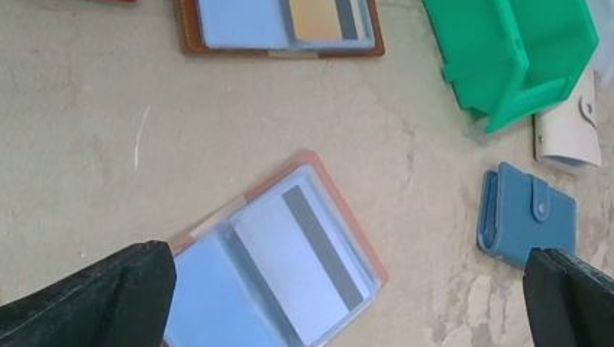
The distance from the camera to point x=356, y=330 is 16.2 inches.
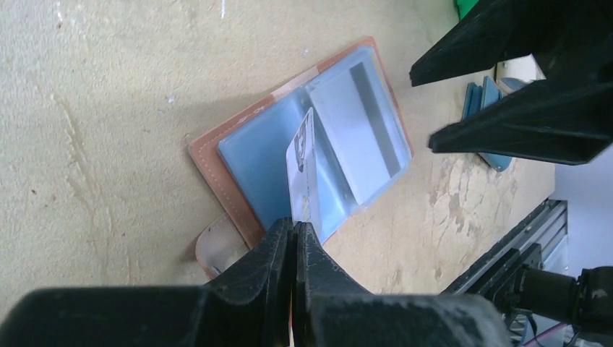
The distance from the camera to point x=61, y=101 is 4.8 inches.
